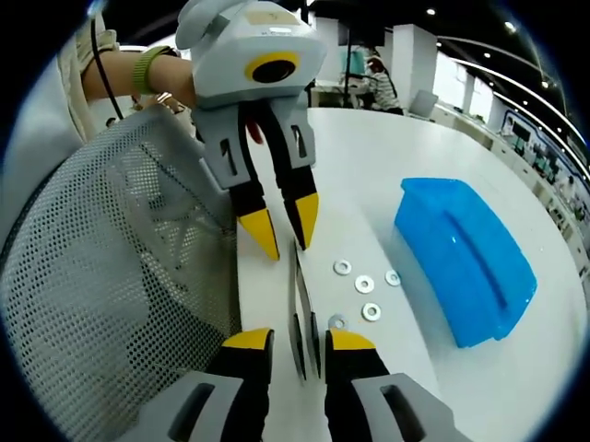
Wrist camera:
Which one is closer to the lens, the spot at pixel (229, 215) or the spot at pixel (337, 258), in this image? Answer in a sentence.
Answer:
Between the spot at pixel (229, 215) and the spot at pixel (337, 258), the one closer to the camera is the spot at pixel (337, 258).
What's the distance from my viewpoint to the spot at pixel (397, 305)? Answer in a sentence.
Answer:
The image puts the spot at pixel (397, 305) at a depth of 0.137 meters.
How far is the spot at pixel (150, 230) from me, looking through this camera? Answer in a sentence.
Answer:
The depth of the spot at pixel (150, 230) is 0.120 meters.
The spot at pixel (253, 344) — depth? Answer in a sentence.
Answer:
The distance between the lens and the spot at pixel (253, 344) is 0.082 meters.
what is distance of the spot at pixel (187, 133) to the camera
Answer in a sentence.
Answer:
The camera sees the spot at pixel (187, 133) at a depth of 0.176 meters.
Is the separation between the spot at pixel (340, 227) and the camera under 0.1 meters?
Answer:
No
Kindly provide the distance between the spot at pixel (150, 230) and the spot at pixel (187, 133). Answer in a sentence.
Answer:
The actual distance between the spot at pixel (150, 230) and the spot at pixel (187, 133) is close to 0.128 meters.
